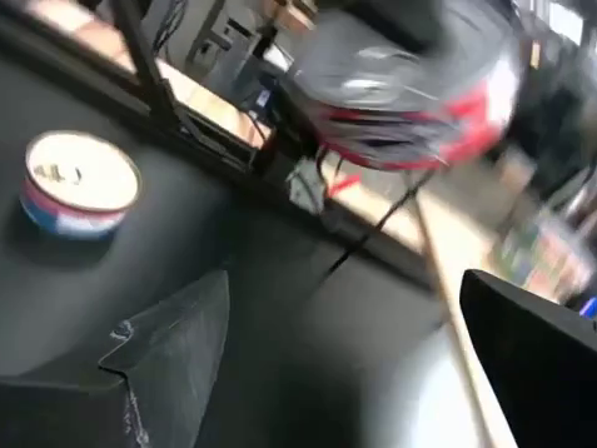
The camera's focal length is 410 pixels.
What's the distance from my viewpoint to the white-topped can near [81, 189] in cm? Return JSON.
Answer: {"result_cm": 31.3}
Do I correct left or right to get aligned with the white-topped can near [81, 189]? Return JSON.
Answer: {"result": "left"}
